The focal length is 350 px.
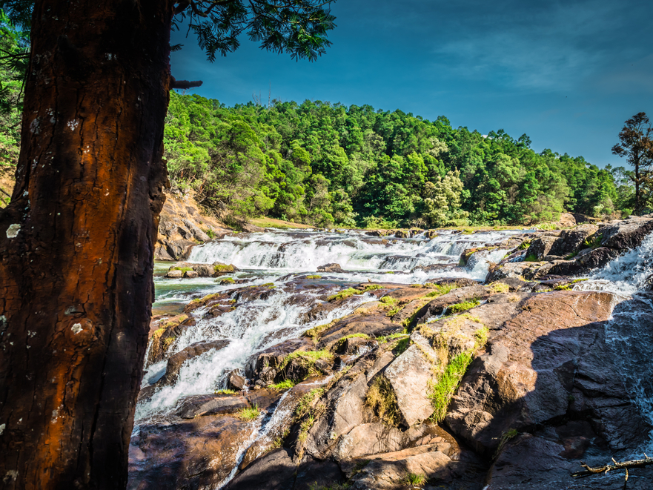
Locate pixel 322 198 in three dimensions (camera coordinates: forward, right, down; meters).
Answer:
(45.99, -0.48, -6.20)

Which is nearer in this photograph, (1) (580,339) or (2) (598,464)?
(2) (598,464)

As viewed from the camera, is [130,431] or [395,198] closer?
[130,431]

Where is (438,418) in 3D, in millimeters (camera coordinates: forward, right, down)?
(3857, 1244, 1925)

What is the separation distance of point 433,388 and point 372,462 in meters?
1.10

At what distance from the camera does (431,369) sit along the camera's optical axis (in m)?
4.10

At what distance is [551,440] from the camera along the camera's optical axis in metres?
3.35

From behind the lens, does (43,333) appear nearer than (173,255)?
Yes

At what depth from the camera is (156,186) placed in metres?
1.69

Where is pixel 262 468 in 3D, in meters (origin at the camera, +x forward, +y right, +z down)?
(3.74, -0.68, 2.40)

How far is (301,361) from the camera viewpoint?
5915 millimetres

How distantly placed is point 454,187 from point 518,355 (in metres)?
48.0

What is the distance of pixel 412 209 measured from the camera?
4693cm

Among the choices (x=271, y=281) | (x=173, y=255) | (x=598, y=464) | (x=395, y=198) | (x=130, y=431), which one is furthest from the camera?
(x=395, y=198)

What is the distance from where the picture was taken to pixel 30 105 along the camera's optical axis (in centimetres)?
148

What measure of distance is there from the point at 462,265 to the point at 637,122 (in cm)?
1986

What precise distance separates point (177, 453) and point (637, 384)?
5435 millimetres

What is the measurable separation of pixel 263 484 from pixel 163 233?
822 inches

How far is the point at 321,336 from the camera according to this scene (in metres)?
7.23

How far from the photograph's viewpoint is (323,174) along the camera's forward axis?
52.6m

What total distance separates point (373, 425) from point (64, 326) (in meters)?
3.36

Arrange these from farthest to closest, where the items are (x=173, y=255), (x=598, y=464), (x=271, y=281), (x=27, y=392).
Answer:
(x=173, y=255) > (x=271, y=281) > (x=598, y=464) > (x=27, y=392)

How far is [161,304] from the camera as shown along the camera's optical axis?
11.2m
